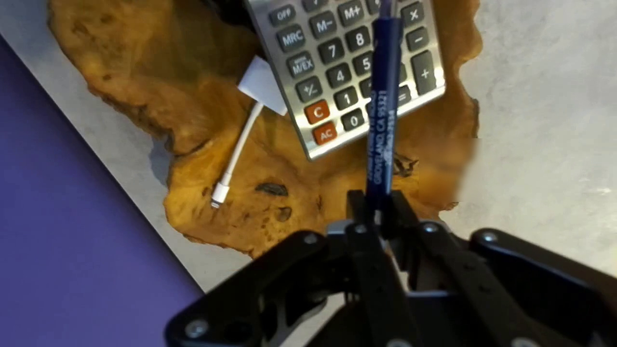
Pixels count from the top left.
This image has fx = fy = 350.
the depth at pixel column 278, row 180?
Options: 19.4 inches | 33.5 inches | 11.3 inches | 6.5 inches
11.3 inches
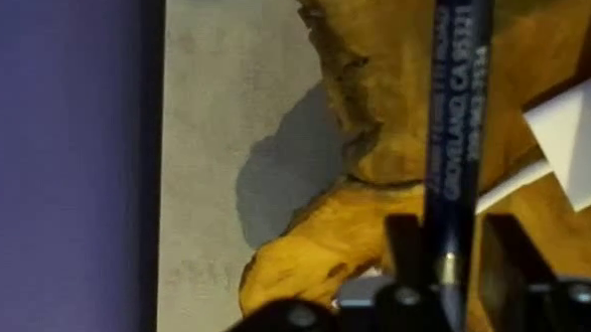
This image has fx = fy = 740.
the depth at pixel column 157, row 32?
Options: 7.4 inches | 33.0 inches | 12.1 inches | 20.0 inches
12.1 inches
